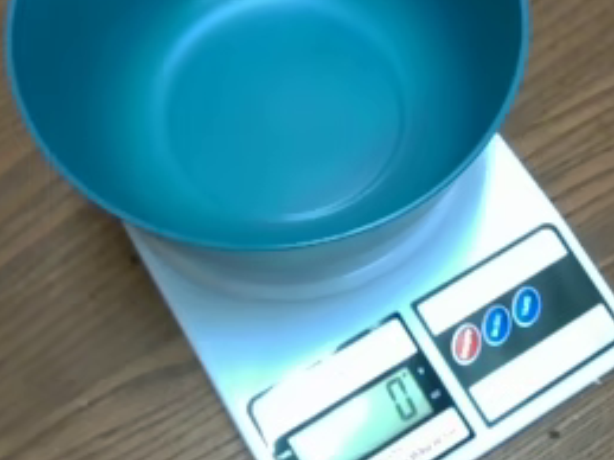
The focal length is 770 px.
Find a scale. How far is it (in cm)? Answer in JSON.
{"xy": [387, 361], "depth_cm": 29.4}
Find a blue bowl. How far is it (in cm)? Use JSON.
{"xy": [266, 17], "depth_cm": 31.8}
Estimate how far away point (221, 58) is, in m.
0.312
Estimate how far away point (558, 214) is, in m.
0.316
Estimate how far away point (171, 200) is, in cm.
28.7
